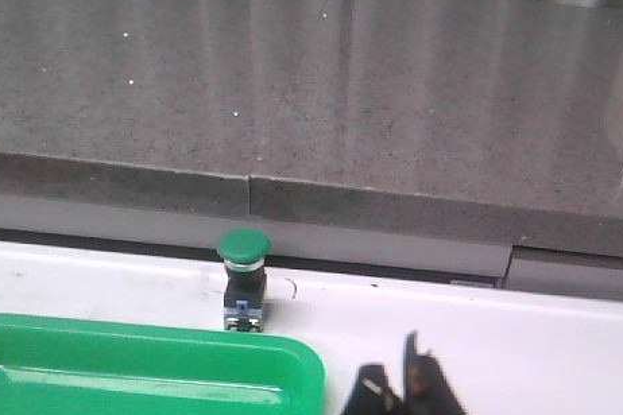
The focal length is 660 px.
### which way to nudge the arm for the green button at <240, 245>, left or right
left

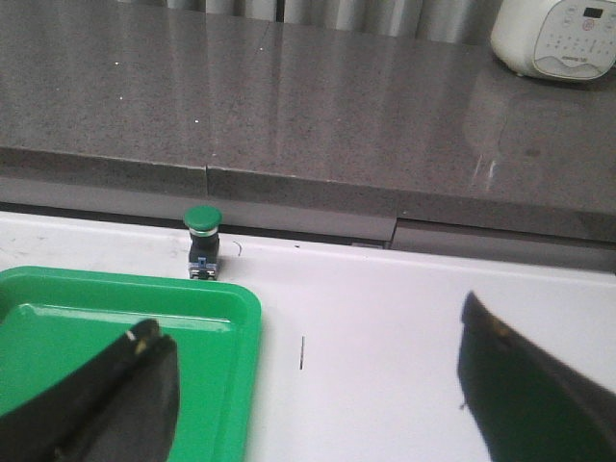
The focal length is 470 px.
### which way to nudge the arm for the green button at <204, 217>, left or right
left

